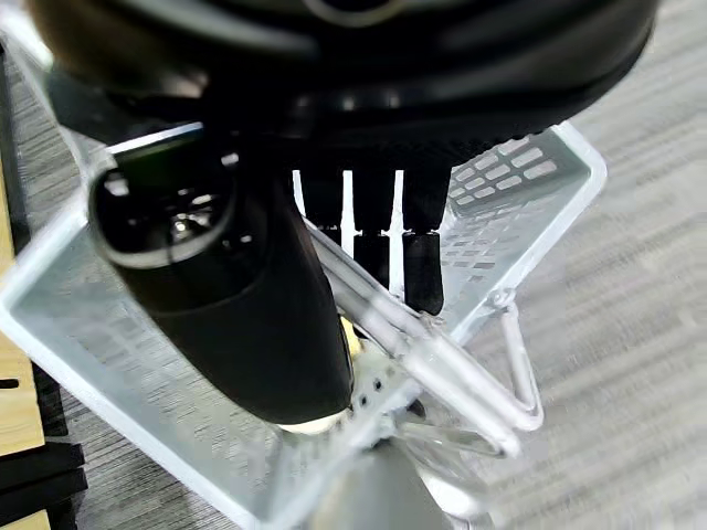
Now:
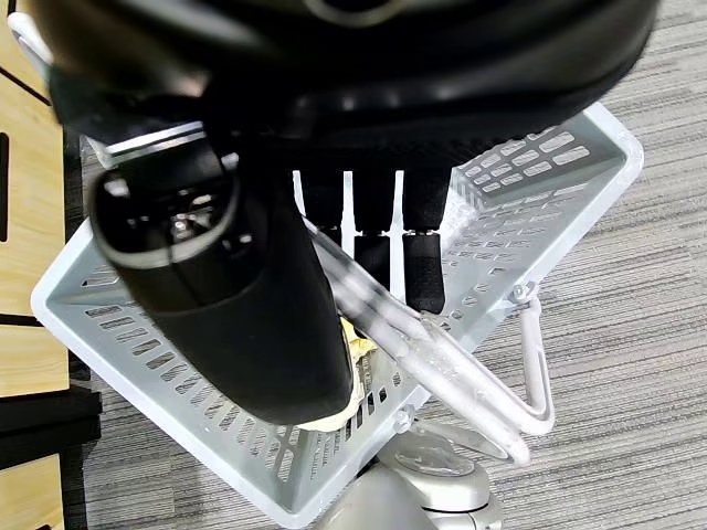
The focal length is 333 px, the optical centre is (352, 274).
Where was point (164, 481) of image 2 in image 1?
[156, 517]
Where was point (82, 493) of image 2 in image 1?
out of view
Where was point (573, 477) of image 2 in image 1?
hidden
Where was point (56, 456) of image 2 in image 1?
[44, 512]
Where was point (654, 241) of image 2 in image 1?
hidden
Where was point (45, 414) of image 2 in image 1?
[25, 474]
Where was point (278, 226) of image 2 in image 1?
on the gripper
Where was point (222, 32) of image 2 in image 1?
on the gripper
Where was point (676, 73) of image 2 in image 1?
hidden
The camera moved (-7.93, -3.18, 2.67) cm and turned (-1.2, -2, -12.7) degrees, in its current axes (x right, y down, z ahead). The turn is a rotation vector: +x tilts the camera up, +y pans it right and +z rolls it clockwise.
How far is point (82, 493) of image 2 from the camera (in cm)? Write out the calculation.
Same point in image 1: out of view, so can't triangulate
Depth by eye ≈ 58.8 cm
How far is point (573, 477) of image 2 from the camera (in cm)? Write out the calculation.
Same point in image 1: hidden, so can't triangulate
Depth by eye ≈ 53.0 cm
